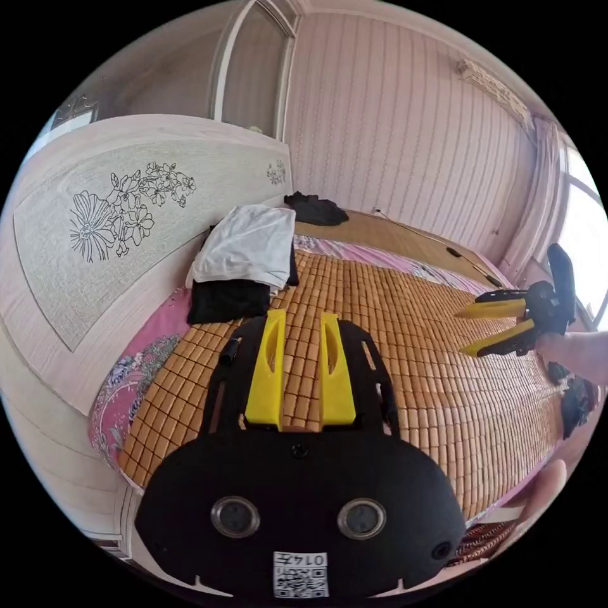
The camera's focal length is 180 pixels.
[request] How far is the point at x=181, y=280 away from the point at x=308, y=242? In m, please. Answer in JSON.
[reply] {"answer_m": 0.530}
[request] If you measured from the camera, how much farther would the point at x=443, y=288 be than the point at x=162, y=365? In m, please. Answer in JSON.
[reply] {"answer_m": 0.323}
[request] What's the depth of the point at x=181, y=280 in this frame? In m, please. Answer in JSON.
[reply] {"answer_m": 0.469}
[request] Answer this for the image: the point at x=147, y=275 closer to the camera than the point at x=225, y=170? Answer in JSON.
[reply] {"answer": true}
